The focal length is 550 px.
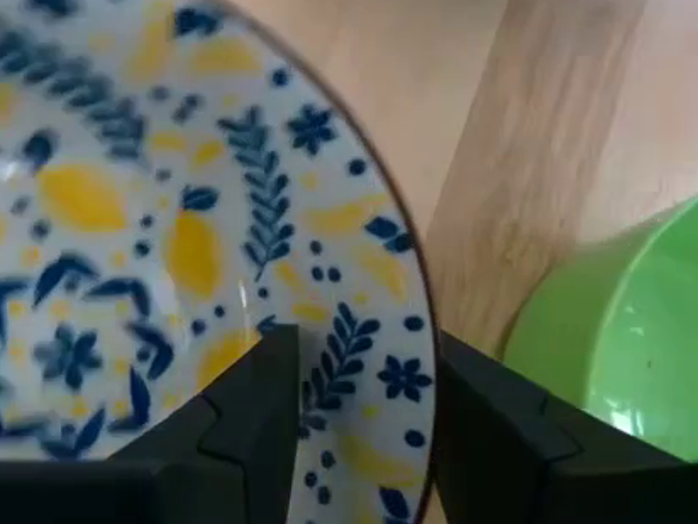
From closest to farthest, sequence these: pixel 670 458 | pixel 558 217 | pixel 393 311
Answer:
pixel 670 458
pixel 393 311
pixel 558 217

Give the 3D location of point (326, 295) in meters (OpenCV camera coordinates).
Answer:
(-0.004, 0.006, 0.103)

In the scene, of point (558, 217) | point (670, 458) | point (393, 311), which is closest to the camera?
point (670, 458)

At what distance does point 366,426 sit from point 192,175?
0.06 meters

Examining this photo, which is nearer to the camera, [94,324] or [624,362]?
[94,324]

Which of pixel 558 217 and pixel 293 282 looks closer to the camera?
pixel 293 282

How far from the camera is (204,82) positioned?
10.4cm

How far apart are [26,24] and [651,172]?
17.8cm

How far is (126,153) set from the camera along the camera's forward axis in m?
0.11

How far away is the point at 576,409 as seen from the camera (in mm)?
73

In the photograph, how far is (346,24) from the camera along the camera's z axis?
0.15 meters

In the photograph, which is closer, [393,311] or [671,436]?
[393,311]

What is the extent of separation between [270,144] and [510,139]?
86 mm

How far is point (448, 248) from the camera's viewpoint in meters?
0.15

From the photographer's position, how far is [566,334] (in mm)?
124

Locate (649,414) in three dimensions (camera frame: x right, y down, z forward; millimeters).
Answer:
(92, 47, 175)

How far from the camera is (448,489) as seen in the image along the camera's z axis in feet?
0.29

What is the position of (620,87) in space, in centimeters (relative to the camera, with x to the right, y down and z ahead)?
(8.6, -5.5, 17.9)

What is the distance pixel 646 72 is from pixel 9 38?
18.2cm

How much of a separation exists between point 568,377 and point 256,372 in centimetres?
6.9

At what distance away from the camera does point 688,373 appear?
181 mm

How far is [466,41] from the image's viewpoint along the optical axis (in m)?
0.16

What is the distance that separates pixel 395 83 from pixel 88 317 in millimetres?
99
